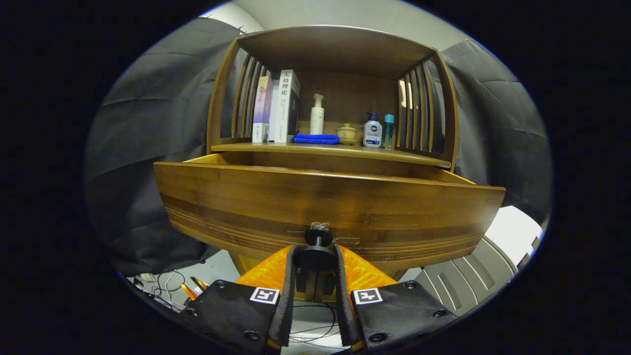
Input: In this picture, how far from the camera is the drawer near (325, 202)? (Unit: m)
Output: Looks like 0.146 m.
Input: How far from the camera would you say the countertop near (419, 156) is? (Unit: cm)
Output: The camera is 30.0 cm from the countertop near (419, 156).
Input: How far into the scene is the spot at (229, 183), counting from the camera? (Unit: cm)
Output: It's roughly 14.8 cm from the lens.
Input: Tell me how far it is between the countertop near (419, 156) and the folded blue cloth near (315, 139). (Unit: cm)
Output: I get 28.9 cm.
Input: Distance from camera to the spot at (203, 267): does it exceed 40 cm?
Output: yep
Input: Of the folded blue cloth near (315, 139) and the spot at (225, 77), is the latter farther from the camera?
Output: nope
